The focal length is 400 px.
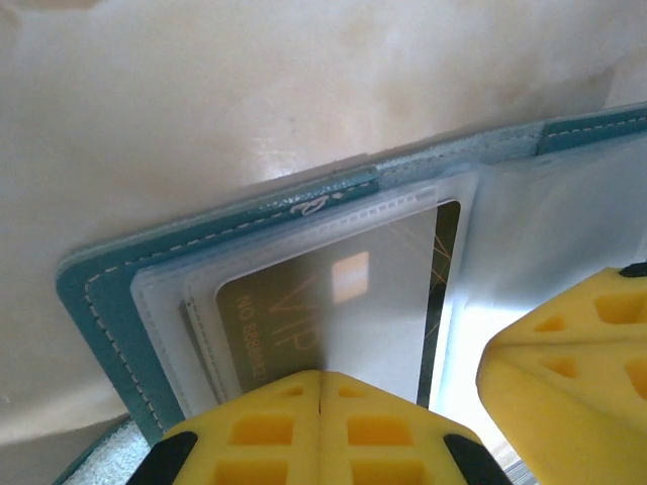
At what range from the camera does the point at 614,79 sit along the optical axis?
99mm

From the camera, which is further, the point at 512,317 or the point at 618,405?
the point at 512,317

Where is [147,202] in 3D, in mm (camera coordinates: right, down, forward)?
(-27, -7, 63)

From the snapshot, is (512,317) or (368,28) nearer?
(368,28)

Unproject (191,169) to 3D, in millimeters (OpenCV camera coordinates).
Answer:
(-20, -12, 63)

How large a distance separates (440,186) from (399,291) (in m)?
0.026

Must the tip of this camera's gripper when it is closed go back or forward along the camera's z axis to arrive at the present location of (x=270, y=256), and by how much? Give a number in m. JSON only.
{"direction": "back", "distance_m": 0.020}

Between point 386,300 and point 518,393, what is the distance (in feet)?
0.107

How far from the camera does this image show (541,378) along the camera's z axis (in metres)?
0.071

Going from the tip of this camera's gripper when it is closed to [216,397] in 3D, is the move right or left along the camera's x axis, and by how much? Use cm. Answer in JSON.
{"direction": "left", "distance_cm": 2.2}

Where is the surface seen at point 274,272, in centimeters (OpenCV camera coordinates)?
(-0.8, 0.5, 7.5)

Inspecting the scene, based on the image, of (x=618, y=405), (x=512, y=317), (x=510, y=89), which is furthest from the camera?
(x=512, y=317)

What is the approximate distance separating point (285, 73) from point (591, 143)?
8.7 centimetres

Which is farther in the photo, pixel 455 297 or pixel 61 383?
pixel 455 297

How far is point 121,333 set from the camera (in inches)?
2.71

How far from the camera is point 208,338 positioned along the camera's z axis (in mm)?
76

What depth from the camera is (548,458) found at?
0.245 feet

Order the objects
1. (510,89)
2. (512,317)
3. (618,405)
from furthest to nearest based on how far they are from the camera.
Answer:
(512,317)
(510,89)
(618,405)

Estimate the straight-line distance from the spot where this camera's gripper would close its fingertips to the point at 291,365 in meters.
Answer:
0.011

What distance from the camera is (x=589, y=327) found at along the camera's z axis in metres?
0.076

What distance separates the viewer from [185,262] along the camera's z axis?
0.067m

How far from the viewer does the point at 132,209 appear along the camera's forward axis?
6.2 cm

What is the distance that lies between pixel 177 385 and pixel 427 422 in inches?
1.88

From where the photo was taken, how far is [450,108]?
8.0 centimetres

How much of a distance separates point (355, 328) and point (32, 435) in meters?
0.068

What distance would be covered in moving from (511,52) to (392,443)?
0.263 feet

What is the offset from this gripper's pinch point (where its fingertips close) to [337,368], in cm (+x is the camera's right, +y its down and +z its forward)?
(0.4, -0.4, 0.4)
